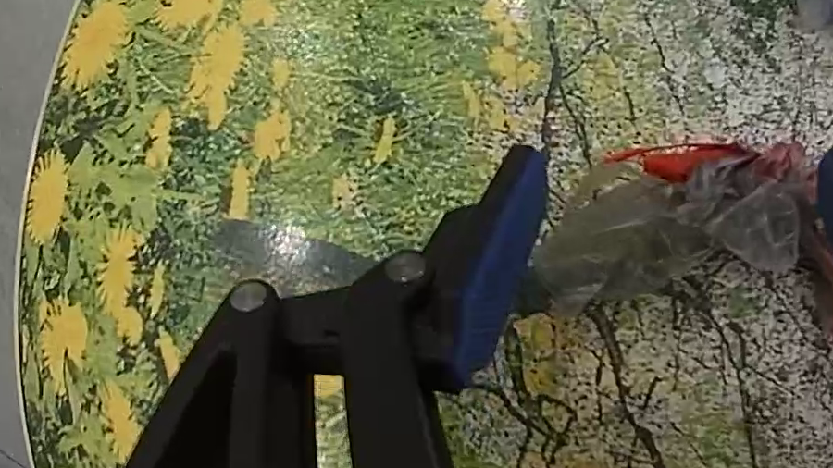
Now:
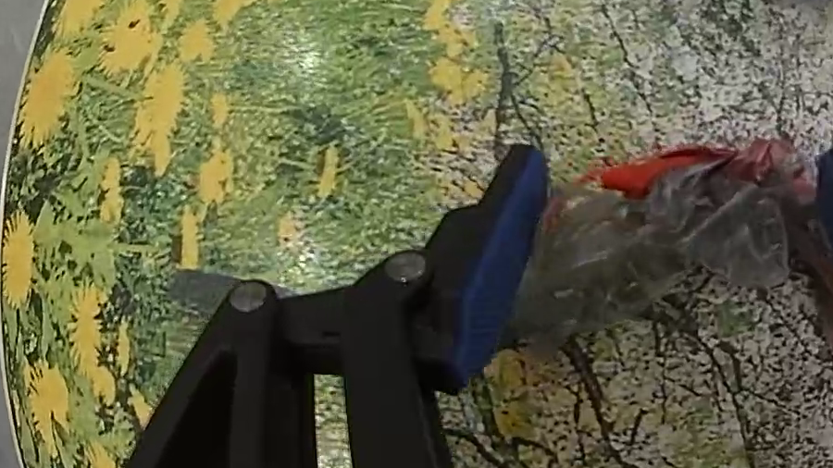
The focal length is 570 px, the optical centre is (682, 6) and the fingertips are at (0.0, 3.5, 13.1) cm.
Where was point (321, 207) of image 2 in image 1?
[376, 172]
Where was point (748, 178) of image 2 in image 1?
[769, 175]
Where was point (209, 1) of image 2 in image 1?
out of view
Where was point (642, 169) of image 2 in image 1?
[682, 157]
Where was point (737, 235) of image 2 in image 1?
[757, 223]
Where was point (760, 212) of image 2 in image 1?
[778, 204]
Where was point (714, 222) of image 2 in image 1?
[738, 210]
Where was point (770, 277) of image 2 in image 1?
[780, 264]
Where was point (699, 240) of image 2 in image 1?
[724, 224]
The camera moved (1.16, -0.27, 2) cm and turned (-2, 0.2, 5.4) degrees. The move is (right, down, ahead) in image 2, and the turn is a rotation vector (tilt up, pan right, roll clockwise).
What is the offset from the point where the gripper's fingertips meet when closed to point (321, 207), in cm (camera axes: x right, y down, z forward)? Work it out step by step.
Same point in image 1: (376, 172)
Lens distortion: too large to triangulate
Depth by eye ≈ 11.6 cm
Right of the camera ≈ -9.1 cm
Down from the camera ≈ 5.1 cm
From the fingertips = (right, down, depth) − fingertips = (-9.1, 5.1, 11.6) − (0.0, 3.5, 13.1) = (-9.1, 1.6, -1.5) cm
Is that point where the fingertips would close? no
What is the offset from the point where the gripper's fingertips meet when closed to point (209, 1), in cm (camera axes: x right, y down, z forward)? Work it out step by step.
Same point in image 1: out of view, so can't triangulate
Depth by eye ≈ 13.4 cm
Right of the camera ≈ -15.0 cm
Down from the camera ≈ -0.1 cm
From the fingertips = (right, down, depth) − fingertips = (-15.0, -0.1, 13.4) − (0.0, 3.5, 13.1) = (-15.0, -3.6, 0.3) cm
Is that point where the fingertips would close? no
